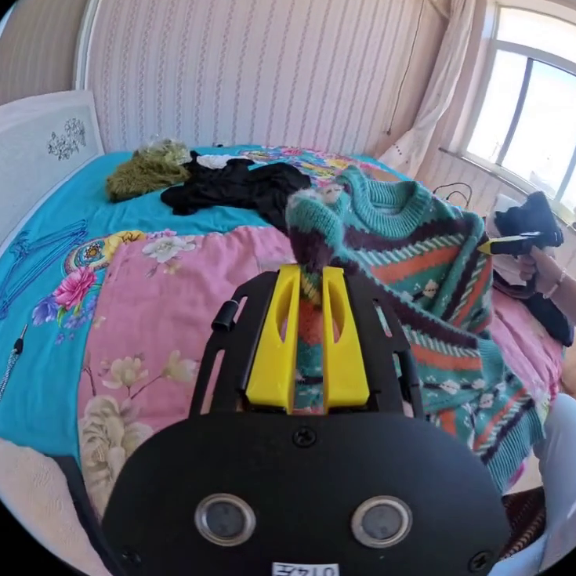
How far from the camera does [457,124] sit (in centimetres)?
121.3

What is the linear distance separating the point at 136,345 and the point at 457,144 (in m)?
2.526

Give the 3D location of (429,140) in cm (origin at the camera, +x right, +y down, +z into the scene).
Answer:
(126.5, -132.7, 144.2)

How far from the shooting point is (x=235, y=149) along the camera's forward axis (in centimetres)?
123.9

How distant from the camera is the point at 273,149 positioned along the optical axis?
133.6 centimetres

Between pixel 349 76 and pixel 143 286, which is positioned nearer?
pixel 143 286

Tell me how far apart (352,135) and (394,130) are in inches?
18.57

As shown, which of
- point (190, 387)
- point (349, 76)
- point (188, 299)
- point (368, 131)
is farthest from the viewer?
point (368, 131)

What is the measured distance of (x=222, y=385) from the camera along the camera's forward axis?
0.068 metres

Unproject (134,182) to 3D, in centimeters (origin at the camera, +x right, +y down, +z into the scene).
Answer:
(-60.5, -37.9, 67.7)

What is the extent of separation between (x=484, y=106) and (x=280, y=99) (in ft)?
5.989

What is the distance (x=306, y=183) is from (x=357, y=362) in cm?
90.7

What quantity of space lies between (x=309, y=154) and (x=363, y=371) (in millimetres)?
1602

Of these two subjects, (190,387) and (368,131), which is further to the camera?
(368,131)

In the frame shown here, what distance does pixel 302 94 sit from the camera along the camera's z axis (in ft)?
3.849

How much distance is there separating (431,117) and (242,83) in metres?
1.561

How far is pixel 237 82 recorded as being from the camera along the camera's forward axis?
39.63 inches

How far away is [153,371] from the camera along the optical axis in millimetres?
303

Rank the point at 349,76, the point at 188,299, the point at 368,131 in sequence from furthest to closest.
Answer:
the point at 368,131, the point at 349,76, the point at 188,299

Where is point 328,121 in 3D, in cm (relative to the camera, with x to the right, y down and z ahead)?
(28.8, -128.2, 138.0)

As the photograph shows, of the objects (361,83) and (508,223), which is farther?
(361,83)

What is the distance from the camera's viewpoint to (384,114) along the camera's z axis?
1406 millimetres

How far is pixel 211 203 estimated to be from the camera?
66.4cm
